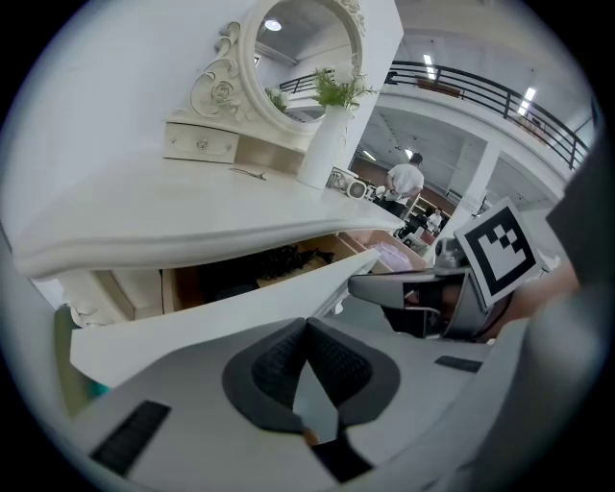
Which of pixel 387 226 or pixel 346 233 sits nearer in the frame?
pixel 346 233

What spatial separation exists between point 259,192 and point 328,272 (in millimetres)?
151

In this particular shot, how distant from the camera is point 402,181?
1.835 meters

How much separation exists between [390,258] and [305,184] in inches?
13.00

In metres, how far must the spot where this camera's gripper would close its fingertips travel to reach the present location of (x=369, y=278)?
0.077

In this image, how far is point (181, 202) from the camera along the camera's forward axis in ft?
0.369

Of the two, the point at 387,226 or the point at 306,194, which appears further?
the point at 387,226

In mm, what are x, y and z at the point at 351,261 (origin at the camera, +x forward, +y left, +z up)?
(192, -63, -27)

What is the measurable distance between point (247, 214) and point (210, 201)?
0.045m

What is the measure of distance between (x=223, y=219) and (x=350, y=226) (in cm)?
22.4

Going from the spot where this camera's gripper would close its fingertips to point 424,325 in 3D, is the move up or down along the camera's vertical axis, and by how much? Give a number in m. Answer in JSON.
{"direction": "down", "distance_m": 0.036}

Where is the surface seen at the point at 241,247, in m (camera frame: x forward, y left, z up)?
(0.118, 0.054, -0.005)

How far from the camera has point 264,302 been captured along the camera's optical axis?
0.115m

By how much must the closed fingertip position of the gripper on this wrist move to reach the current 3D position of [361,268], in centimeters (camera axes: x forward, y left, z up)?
(9.7, -7.7, 1.4)

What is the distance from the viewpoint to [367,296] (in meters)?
0.146

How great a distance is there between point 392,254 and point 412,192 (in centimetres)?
211.9

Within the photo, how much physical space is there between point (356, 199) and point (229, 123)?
0.489 m

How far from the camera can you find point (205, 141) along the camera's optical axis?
240mm

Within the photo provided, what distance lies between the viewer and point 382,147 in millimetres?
3893

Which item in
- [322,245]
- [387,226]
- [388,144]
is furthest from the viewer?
[388,144]

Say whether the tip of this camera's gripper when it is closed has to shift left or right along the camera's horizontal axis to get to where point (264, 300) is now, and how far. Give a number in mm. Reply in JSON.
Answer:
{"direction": "left", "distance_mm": 42}

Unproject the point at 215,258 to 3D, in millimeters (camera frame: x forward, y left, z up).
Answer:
(107, 73, -14)

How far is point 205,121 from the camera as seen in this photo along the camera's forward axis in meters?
0.213

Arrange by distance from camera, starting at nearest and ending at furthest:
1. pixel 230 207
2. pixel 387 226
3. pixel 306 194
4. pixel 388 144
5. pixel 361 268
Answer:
pixel 230 207 → pixel 361 268 → pixel 306 194 → pixel 387 226 → pixel 388 144

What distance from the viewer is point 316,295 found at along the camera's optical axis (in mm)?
138

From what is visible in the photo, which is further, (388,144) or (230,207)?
(388,144)

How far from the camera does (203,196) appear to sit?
0.137m
